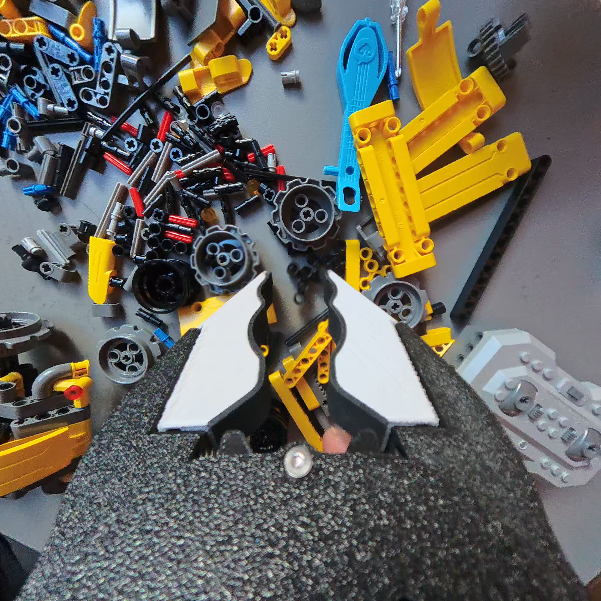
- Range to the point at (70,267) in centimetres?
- 15.7 centimeters
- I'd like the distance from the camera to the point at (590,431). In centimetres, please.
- 13.6 centimeters
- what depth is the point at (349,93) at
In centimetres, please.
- 13.4 centimeters
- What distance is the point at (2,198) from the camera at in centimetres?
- 14.9 centimeters
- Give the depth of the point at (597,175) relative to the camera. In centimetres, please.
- 15.0 centimeters
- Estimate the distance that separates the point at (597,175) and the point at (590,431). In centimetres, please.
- 14.7 centimeters
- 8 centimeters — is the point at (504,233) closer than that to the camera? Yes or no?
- no
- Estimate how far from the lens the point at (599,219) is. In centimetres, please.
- 15.4 centimeters
